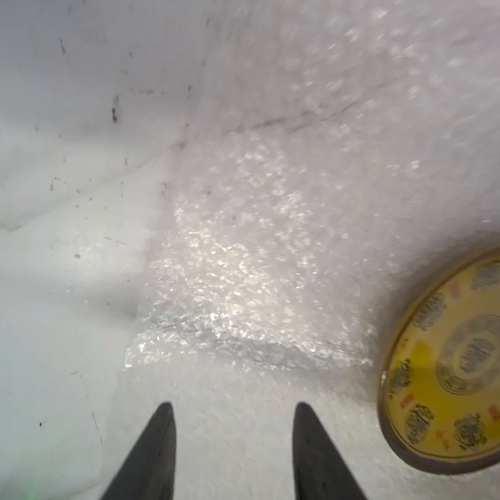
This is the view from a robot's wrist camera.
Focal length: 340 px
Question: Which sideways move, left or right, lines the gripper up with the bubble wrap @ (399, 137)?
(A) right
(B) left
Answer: A

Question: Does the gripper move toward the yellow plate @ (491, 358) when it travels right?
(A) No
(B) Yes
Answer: B

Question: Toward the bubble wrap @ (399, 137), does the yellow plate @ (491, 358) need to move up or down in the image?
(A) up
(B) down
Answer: A

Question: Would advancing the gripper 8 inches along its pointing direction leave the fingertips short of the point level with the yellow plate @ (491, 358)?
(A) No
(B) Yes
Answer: A

